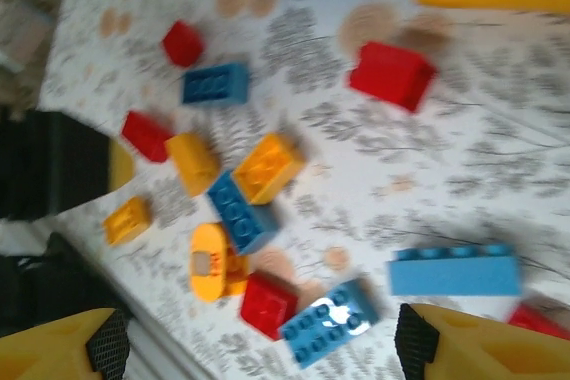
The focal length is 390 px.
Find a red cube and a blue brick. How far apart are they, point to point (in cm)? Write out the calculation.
Red cube: pixel (392, 73), depth ~ 22.9 cm
Blue brick: pixel (341, 315), depth ~ 25.2 cm
Gap across the image ~ 15.3 cm
Depth gap = 25.2 - 22.9 = 2.3 cm
Distance = sqrt(gap across the image**2 + depth gap**2) = sqrt(15.3**2 + 2.3**2) = 15.5 cm
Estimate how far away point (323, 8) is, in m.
0.298
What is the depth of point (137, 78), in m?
0.445
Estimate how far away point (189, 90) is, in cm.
35.4
